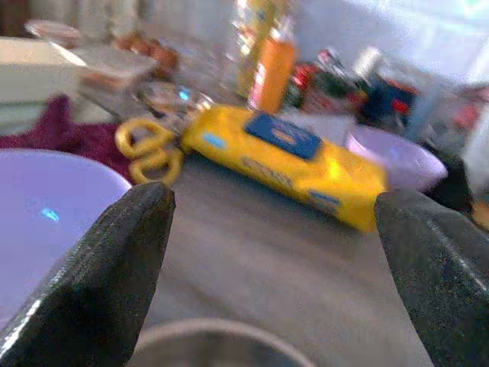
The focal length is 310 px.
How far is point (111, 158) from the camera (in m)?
0.293
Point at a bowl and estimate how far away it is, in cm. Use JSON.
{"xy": [411, 167], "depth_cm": 38.8}
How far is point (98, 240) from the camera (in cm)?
6.4
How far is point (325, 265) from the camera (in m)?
0.285
